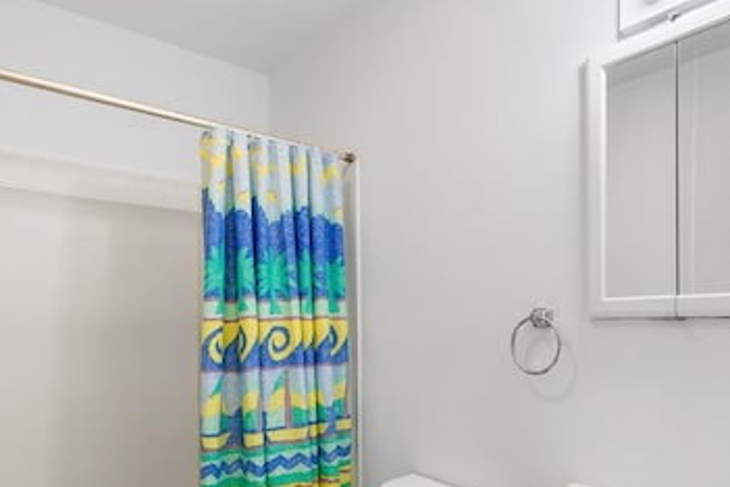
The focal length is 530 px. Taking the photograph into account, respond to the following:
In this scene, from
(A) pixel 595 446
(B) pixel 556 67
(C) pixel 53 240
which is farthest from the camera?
(C) pixel 53 240

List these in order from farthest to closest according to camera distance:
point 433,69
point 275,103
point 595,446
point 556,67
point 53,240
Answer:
point 275,103 → point 53,240 → point 433,69 → point 556,67 → point 595,446

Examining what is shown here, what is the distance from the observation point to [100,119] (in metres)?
2.27

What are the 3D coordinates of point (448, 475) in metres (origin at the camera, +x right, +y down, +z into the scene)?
(0.25, 0.70, 1.50)

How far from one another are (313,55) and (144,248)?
1056mm

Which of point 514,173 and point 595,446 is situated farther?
point 514,173

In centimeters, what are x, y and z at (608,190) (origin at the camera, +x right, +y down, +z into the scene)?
(56, -12, 120)

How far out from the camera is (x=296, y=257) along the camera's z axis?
179 cm

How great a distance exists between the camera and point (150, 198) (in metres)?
2.31

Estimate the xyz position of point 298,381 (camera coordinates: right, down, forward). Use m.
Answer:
(-0.21, 0.45, 1.68)

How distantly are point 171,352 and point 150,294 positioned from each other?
255mm

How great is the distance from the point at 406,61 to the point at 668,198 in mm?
1029

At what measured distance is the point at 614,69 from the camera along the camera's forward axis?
48.2 inches

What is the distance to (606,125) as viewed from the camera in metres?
1.22

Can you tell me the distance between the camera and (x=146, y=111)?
1641 mm

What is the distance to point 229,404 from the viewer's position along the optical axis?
1.60 meters

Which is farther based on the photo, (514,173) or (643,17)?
(514,173)

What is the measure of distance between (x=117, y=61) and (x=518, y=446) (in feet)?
6.92

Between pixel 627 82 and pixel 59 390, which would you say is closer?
pixel 627 82

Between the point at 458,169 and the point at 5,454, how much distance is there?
5.99ft

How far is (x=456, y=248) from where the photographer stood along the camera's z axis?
62.4 inches

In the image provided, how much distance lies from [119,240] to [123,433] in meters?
0.77

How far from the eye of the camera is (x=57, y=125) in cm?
217
